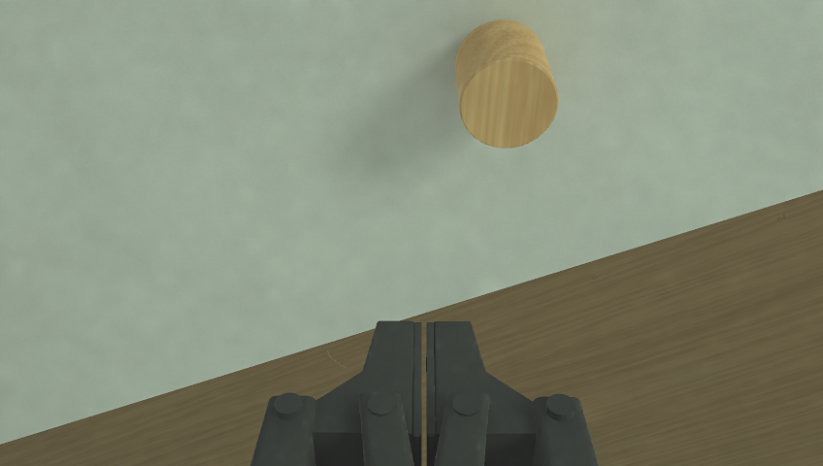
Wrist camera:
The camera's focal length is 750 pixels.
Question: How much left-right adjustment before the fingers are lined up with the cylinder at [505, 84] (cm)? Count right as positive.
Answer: 2.5

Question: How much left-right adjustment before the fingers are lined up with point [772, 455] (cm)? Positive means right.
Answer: 18.1

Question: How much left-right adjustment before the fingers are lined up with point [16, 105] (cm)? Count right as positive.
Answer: -14.9

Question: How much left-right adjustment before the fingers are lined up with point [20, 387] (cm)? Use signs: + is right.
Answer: -19.3

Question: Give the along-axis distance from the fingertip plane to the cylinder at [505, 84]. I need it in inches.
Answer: 4.3

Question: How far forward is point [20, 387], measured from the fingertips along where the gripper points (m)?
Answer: 0.148

